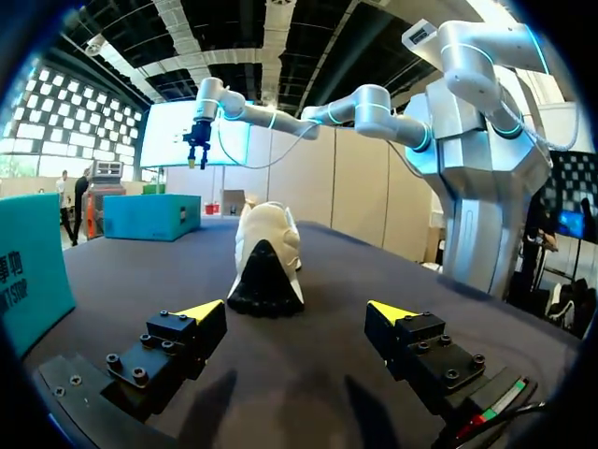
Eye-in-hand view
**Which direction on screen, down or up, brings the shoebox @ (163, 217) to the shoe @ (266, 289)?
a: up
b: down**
b

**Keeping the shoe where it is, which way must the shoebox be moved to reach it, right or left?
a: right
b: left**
a

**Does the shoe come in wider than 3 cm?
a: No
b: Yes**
b

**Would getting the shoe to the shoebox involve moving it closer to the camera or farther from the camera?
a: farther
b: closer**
a

